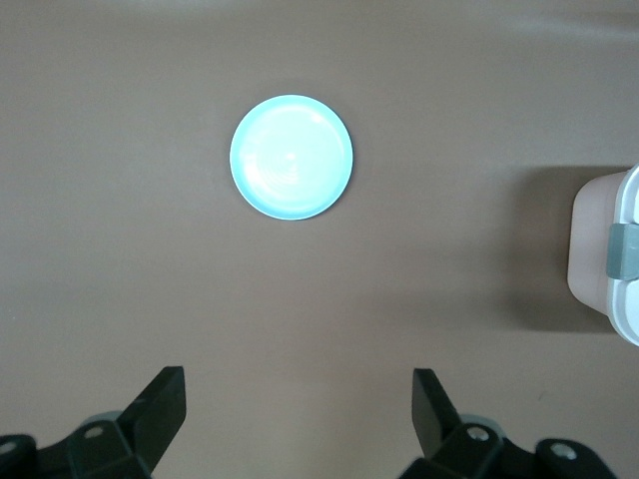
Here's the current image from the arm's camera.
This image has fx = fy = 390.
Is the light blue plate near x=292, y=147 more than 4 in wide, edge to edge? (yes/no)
Yes

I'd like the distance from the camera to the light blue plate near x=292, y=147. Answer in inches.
Approximately 23.2 in

